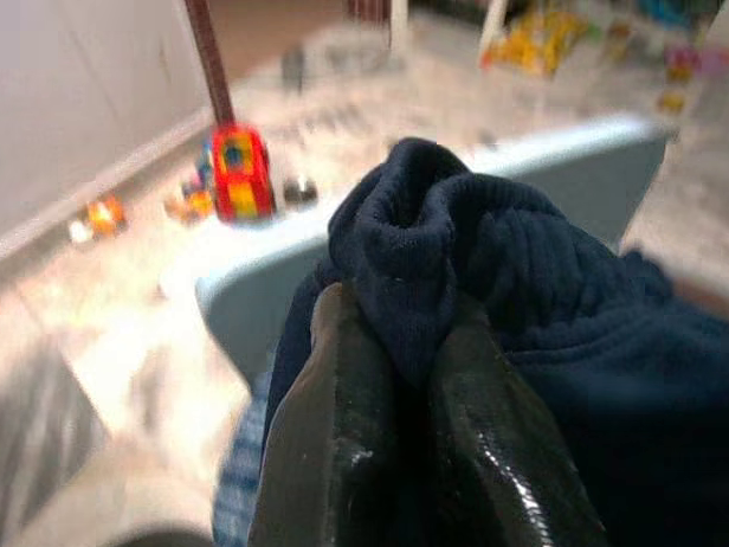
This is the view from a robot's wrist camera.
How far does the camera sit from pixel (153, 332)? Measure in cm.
93.8 centimetres
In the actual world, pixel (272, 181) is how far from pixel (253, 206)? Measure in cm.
16.3 centimetres
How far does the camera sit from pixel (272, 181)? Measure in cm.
121.7 centimetres
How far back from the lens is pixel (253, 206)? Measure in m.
1.077 metres
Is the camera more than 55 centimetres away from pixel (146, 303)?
Yes
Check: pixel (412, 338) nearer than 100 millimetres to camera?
Yes
